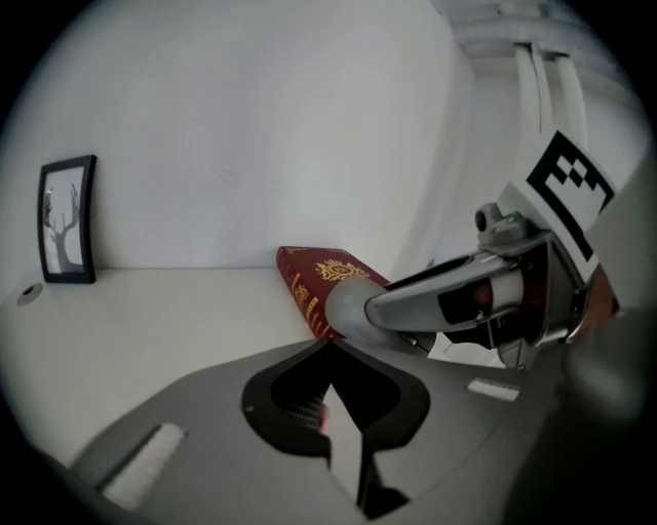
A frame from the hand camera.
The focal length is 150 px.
Range to the spot at (285, 253) (m)?

0.290 m

In the actual world, the spot at (285, 253) is how far from the spot at (343, 255) (m)?

0.135 m

depth of the spot at (238, 129)
In m, please.

0.182 m

What's the distance to the spot at (265, 255) from the camera position (m)?

0.306 m

Is the spot at (193, 342) nearer than 0.3 m to the camera or not?

yes

